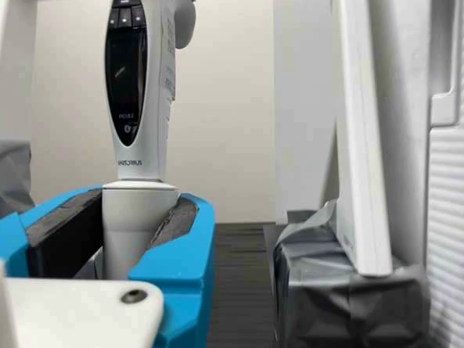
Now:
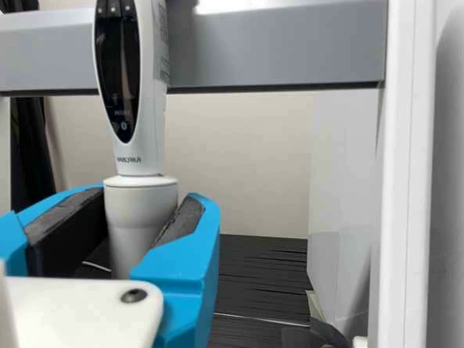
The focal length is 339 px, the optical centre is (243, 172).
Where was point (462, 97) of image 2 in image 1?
out of view
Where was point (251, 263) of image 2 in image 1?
[222, 240]
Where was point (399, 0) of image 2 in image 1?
out of view
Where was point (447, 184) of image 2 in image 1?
[379, 37]
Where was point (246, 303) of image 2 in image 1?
[221, 259]
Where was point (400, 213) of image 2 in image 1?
[351, 24]
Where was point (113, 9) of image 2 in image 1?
moved
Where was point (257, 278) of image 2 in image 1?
[229, 247]
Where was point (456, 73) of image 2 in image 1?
out of view
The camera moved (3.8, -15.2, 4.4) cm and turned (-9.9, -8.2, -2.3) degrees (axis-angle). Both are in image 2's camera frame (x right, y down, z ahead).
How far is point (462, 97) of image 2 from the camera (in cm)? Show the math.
Match in image 1: out of view, so can't triangulate
Estimated depth ≈ 17.3 cm
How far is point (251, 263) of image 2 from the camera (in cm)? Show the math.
Match in image 1: (222, 240)
Lens distortion: small
Without the rotation = (222, 240) rotated by (9.9, 8.2, 2.3) degrees = (269, 181)
Shift in y = 181 - 263 = -82 px
Pixels from centre = 181 - 172 = 9 px
Depth = (focal length * move down - pixels from centre * move ahead) / shift = (339 * (-15.2) - 9 * 4.4) / (-82) = (-5152.8 - 39.6) / (-82) = -5192.4 / (-82) = 63.3 cm
